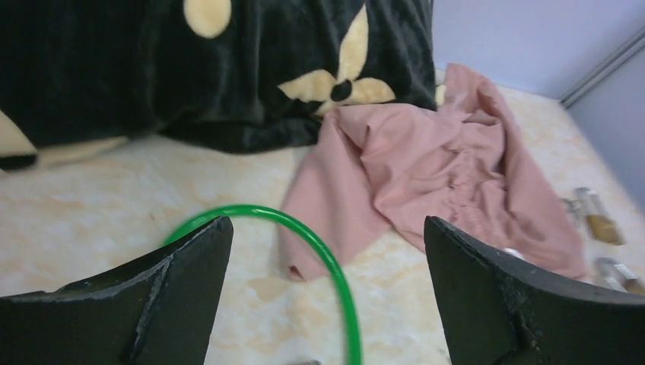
Input: So how far away from us is the surface at (546, 73) in this picture? (Unit: cm)
Output: 80.9 centimeters
Input: How far back from the lens is the surface at (557, 129)? (Unit: cm)
Output: 75.2 centimeters
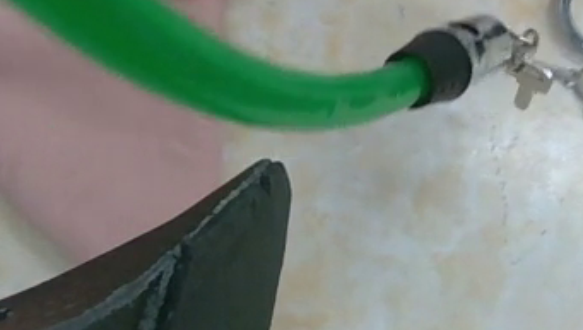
Input: So how far away from us is the surface at (178, 117) in this picture? (Unit: cm)
Output: 34.3 centimeters
Input: How far back from the lens is the surface at (575, 176)? (Unit: cm)
Output: 34.5 centimeters
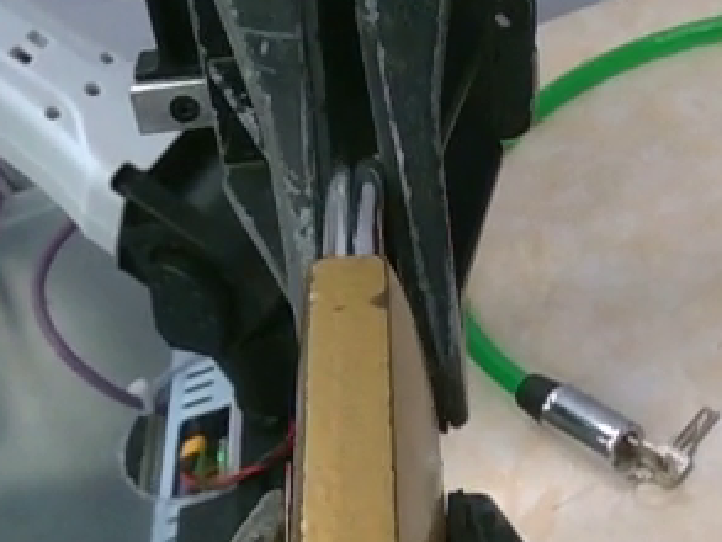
Input: So how far away from us is the surface at (523, 227) in this picture? (Unit: cm)
Output: 55.3 centimeters
Input: How far back from the lens is the surface at (188, 314)? (Unit: cm)
Output: 43.5 centimeters
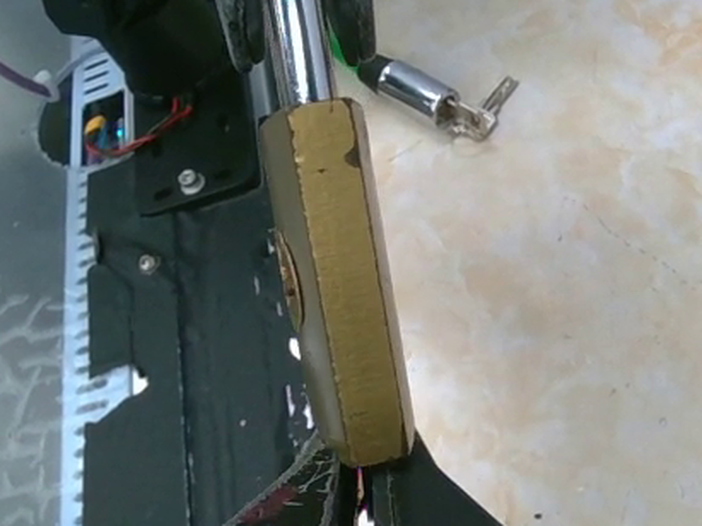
Input: So how far away from us is the surface at (84, 364) in this picture? (Unit: cm)
Output: 37.7 centimeters
Input: How far back from the lens is the surface at (542, 236)? (Unit: cm)
Output: 33.6 centimeters
